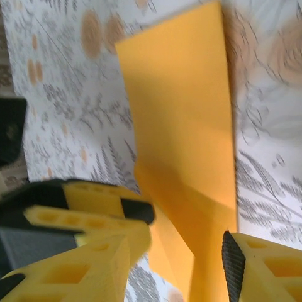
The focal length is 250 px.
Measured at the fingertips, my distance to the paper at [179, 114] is 0.081 m.
